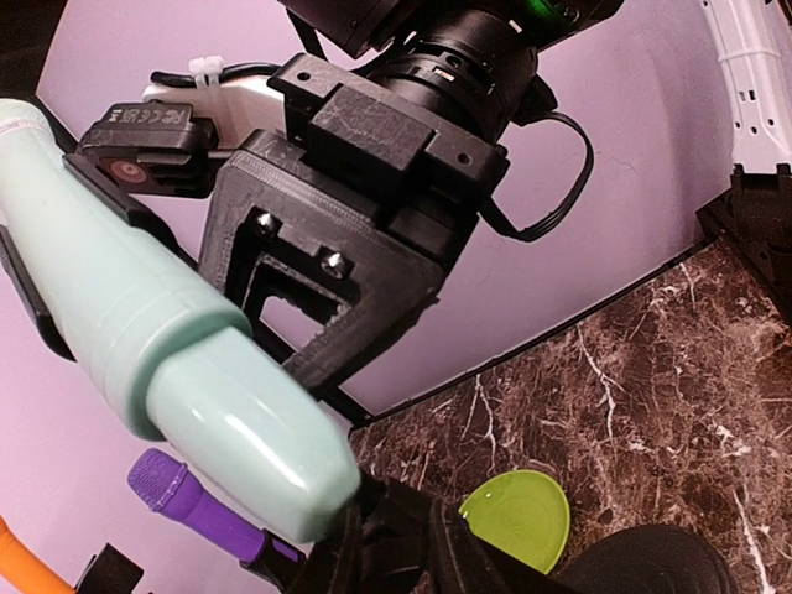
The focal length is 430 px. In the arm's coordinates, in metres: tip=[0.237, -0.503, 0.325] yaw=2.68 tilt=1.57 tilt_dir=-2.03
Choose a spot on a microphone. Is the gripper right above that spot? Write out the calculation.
Microphone: pixel (163, 345)
Spot straight below the gripper: (395, 523)
Gap right in the picture ≈ 0.010 m (measured parallel to the ground, though from here the point appears left of the landing spot)
Gap up in the picture ≈ -0.009 m (measured parallel to the ground, though from here the point appears above the landing spot)
Picture right, in the arm's axes = (cos(yaw), sin(yaw)) = (cos(2.68), sin(2.68)) = (-0.895, 0.445)
Picture up, in the arm's axes = (-sin(yaw), cos(yaw)) = (-0.445, -0.895)
Move = gap right × picture right + gap up × picture up = 0.010 × (-0.895, 0.445) + (-0.009) × (-0.445, -0.895) = (-0.005, 0.013) m
Goal = tip + move = (0.237, -0.503) + (-0.005, 0.013) = (0.232, -0.490) m
Length of the move = √((-0.005)² + 0.013²) = 0.014 m
Lined up (within 0.02 m)? 0.014 < 0.02, so yes
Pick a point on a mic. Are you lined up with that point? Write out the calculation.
Mic: pixel (171, 491)
Spot straight below the gripper: (395, 523)
Gap right in the picture ≈ -0.223 m
Gap up in the picture ≈ 0.120 m
Picture right, in the arm's axes = (cos(yaw), sin(yaw)) = (cos(2.68), sin(2.68)) = (-0.895, 0.445)
Picture up, in the arm's axes = (-sin(yaw), cos(yaw)) = (-0.445, -0.895)
Move = gap right × picture right + gap up × picture up = -0.223 × (-0.895, 0.445) + 0.120 × (-0.445, -0.895) = (0.146, -0.207) m
Goal = tip + move = (0.237, -0.503) + (0.146, -0.207) = (0.383, -0.710) m
Length of the move = √(0.146² + (-0.207)²) = 0.253 m
Lined up (within 0.02 m)? 0.253 ≥ 0.02, so no
